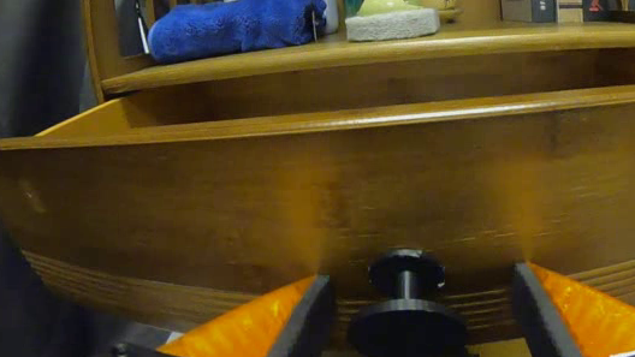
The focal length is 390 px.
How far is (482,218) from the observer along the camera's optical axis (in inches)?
5.29

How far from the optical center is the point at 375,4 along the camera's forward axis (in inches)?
11.80

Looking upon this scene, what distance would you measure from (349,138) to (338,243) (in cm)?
5.1

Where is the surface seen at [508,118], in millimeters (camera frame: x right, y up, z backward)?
(61, 21, -113)

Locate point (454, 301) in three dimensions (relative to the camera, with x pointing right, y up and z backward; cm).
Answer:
(5.6, -6.5, -15.8)

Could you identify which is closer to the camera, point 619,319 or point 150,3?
point 619,319

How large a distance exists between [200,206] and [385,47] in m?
0.183

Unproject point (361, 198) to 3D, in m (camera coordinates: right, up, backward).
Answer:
(0.015, -0.008, -0.139)

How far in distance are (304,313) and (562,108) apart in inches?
4.66

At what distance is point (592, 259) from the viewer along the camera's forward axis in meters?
0.137

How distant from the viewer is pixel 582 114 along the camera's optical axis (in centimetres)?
10.6

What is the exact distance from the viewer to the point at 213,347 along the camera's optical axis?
0.104 metres

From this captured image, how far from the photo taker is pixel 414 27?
0.932 ft

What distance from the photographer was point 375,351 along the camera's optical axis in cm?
13.4

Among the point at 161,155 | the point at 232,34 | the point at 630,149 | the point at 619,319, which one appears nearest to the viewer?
the point at 619,319

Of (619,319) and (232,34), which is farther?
(232,34)

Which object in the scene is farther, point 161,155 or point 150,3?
point 150,3

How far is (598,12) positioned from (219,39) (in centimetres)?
43.2

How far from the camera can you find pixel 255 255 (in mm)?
165

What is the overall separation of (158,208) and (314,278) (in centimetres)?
7.6

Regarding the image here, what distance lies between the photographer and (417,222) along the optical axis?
0.140 metres

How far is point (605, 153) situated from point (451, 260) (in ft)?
0.252

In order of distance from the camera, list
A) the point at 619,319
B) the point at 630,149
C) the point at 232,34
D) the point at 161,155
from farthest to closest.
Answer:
the point at 232,34
the point at 161,155
the point at 630,149
the point at 619,319
